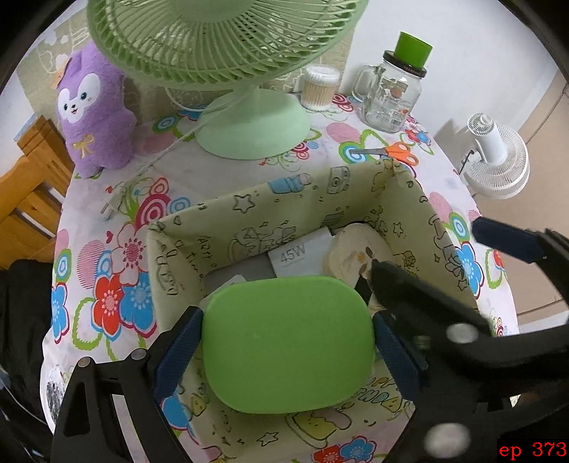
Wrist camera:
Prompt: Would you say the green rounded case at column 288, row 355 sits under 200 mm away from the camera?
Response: Yes.

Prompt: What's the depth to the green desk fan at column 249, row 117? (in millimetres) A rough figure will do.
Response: 259 mm from the camera.

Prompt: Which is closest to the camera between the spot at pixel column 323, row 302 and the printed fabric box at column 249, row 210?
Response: The spot at pixel column 323, row 302 is in front.

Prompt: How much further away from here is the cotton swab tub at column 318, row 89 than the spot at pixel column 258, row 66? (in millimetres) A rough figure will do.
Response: Roughly 145 mm.

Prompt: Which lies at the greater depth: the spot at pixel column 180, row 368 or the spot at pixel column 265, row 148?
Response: The spot at pixel column 265, row 148 is deeper.

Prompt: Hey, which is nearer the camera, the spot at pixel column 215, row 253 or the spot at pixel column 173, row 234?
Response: The spot at pixel column 173, row 234 is nearer the lens.

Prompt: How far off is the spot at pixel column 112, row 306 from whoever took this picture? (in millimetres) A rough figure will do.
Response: The depth is 178 mm.

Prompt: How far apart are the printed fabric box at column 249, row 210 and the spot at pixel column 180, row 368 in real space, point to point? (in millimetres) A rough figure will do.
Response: Looks like 96 mm.

